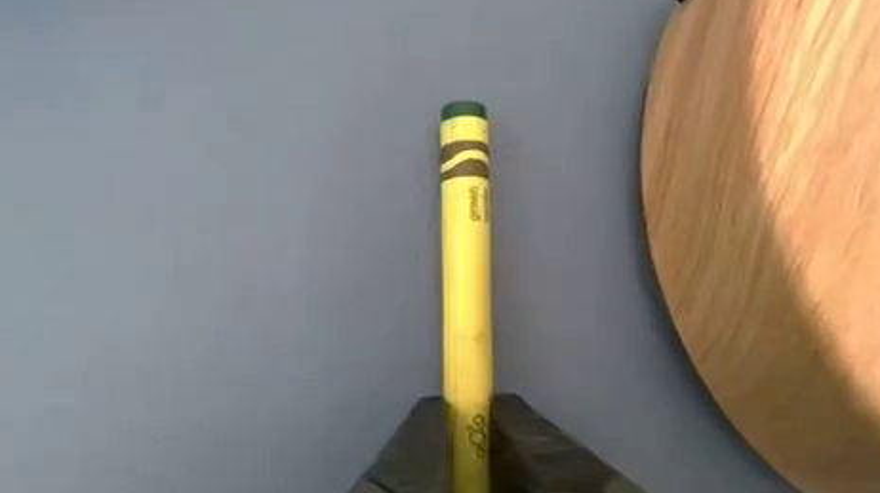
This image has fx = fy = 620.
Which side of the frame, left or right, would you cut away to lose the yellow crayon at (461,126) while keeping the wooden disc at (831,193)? left
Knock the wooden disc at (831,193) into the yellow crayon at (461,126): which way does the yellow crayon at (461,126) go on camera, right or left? left
